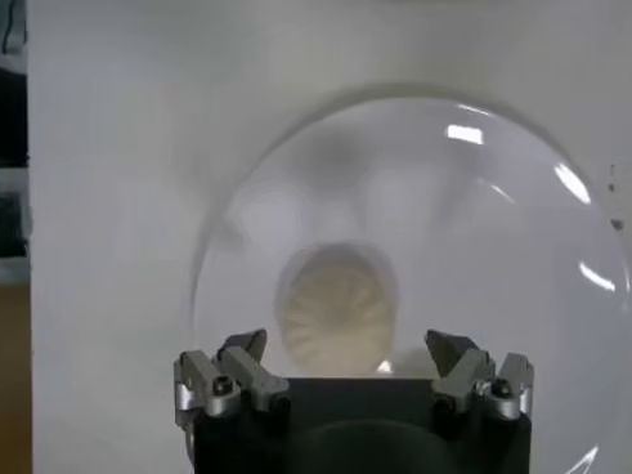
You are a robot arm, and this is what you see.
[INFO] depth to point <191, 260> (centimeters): 31
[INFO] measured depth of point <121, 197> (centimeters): 31
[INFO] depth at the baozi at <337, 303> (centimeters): 31
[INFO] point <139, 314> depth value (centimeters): 31
